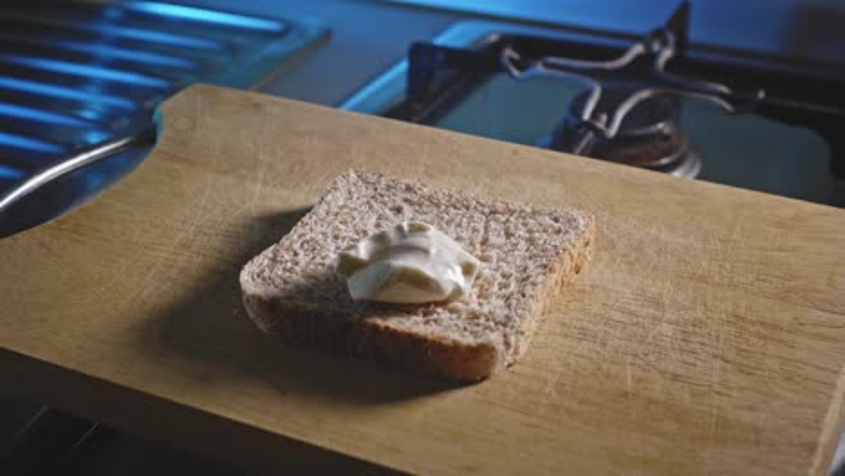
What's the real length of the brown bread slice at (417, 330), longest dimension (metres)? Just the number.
0.125
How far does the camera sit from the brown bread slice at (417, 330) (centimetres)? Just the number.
54.3
